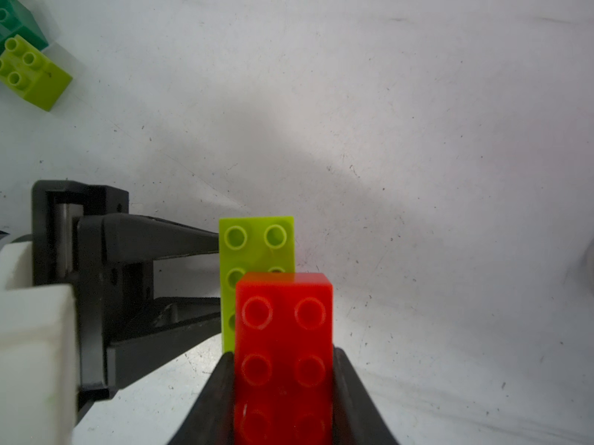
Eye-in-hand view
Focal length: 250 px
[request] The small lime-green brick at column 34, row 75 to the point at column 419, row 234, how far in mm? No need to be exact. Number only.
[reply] 294
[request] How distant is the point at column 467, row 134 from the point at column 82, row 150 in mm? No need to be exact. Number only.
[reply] 289
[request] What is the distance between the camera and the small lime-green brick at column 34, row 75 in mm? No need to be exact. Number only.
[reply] 164
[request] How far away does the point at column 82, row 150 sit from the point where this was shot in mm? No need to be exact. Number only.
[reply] 179
